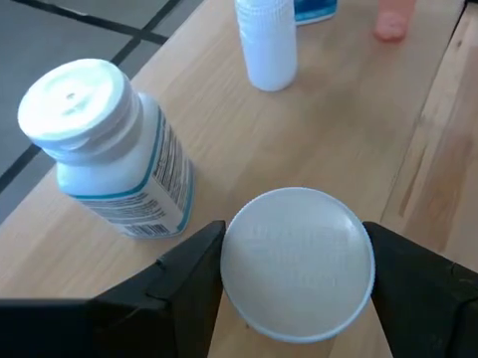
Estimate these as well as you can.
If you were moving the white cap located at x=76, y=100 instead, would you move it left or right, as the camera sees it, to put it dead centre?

Right

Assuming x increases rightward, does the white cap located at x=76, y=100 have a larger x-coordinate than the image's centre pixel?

No

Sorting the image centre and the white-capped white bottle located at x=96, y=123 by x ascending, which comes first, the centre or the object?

The object

